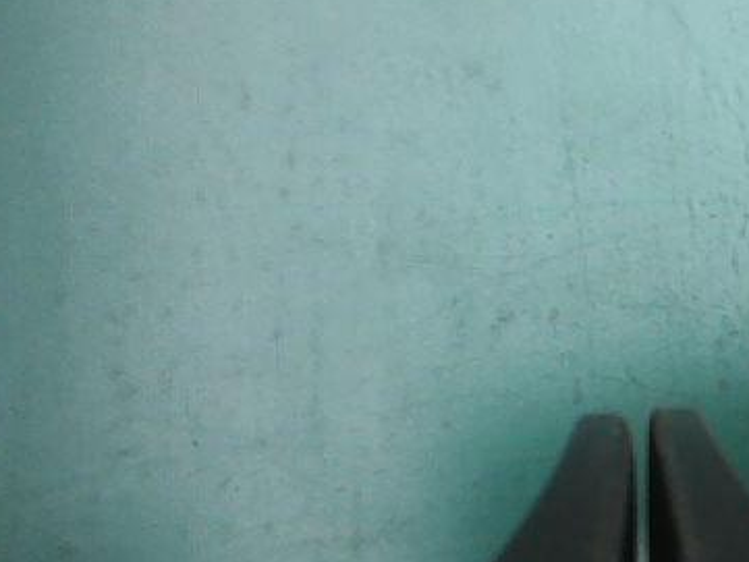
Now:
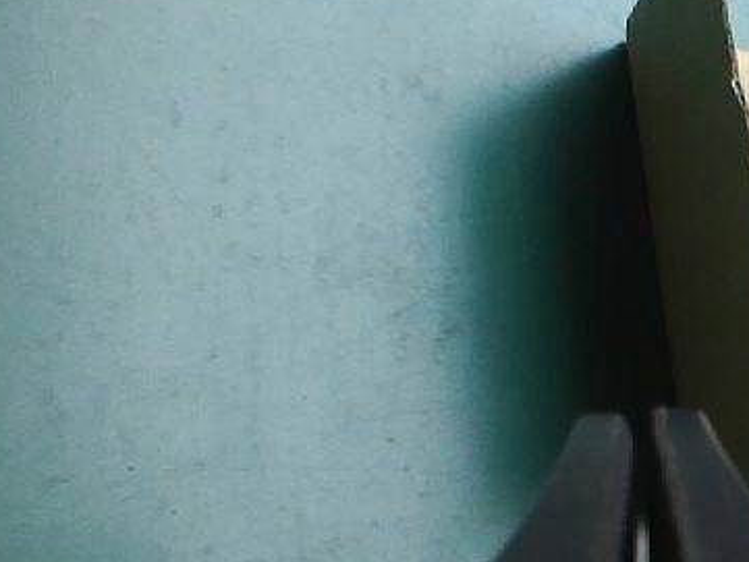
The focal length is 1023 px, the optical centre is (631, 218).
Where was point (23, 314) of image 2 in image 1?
[96, 288]
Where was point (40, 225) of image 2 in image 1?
[113, 201]
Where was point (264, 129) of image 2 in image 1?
[330, 113]
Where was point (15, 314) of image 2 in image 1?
[88, 288]
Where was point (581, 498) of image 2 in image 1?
on the gripper
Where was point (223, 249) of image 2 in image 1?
[288, 231]
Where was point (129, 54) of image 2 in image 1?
[202, 36]
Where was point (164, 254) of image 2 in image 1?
[232, 233]
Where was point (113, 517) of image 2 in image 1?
[177, 490]
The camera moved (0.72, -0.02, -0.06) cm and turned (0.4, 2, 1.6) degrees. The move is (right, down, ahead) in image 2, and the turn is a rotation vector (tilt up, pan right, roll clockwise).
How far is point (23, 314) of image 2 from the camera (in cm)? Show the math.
Match in image 1: (96, 288)
Lens distortion: too large to triangulate
Depth: about 25.2 cm
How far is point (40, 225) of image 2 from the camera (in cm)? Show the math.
Match in image 1: (113, 201)
Lens distortion: too large to triangulate
Depth: about 26.0 cm
